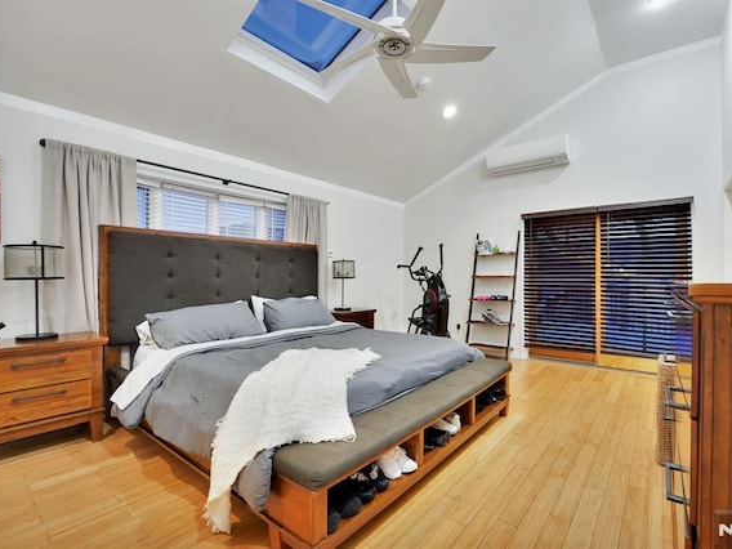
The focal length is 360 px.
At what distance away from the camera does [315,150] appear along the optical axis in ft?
13.1

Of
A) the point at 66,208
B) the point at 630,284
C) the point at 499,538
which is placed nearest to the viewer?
the point at 499,538

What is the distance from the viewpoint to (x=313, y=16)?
2.87 m

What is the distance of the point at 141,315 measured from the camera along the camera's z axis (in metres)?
2.93

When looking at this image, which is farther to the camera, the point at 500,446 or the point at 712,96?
the point at 712,96

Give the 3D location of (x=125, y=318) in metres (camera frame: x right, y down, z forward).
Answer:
(-1.85, 0.34, 2.86)

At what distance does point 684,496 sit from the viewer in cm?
106

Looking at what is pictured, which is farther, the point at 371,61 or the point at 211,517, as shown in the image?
the point at 371,61

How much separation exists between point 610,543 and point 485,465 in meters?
0.68

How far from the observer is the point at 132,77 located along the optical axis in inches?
104

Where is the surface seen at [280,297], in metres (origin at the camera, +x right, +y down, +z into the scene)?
(-0.91, 0.24, 3.87)

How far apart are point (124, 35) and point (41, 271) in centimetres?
159

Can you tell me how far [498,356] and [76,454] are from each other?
431 cm

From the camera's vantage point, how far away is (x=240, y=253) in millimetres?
3578

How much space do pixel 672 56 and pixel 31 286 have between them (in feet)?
20.3

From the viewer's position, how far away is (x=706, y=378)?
0.76 metres

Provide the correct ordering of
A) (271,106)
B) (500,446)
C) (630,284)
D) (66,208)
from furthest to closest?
(630,284), (271,106), (66,208), (500,446)

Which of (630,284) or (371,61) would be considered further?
(630,284)

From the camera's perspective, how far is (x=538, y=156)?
4292mm

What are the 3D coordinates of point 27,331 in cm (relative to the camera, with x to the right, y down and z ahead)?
(-235, 40, 261)

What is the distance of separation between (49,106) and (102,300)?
4.75 ft

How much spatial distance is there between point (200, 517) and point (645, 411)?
318 centimetres

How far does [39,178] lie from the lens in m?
2.66
